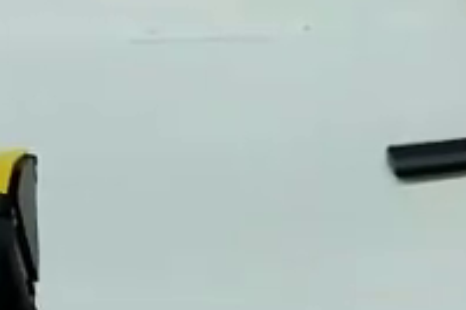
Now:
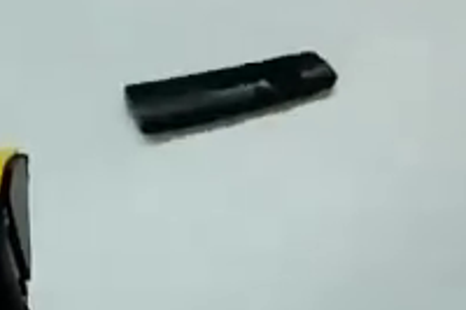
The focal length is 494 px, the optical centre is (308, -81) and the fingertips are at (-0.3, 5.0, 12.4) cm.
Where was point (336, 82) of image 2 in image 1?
out of view
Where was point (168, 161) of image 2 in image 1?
[419, 202]
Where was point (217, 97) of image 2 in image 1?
[463, 155]
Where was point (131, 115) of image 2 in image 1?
[391, 166]
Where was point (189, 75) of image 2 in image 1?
[442, 141]
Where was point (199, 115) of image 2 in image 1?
[447, 167]
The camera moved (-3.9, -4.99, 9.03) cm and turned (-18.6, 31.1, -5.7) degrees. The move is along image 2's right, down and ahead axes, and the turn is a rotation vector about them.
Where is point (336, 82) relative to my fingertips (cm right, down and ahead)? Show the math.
In image 1: out of view, so can't triangulate
Depth by eye ≈ 35.1 cm
Right of the camera ≈ 2.1 cm
Down from the camera ≈ 12.1 cm
Offset = (right, down, depth) - fingertips = (2.1, 12.1, 35.1) - (-0.3, 5.0, 12.4) = (2.4, 7.1, 22.7) cm
Would the fingertips close on that exact spot? no
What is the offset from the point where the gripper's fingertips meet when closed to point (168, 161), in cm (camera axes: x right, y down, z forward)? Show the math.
In image 1: (419, 202)
Lens distortion: too large to triangulate
Depth by eye ≈ 24.9 cm
Right of the camera ≈ -8.0 cm
Down from the camera ≈ 13.8 cm
Offset = (right, down, depth) - fingertips = (-8.0, 13.8, 24.9) - (-0.3, 5.0, 12.4) = (-7.7, 8.8, 12.5) cm
Would the fingertips close on that exact spot? no
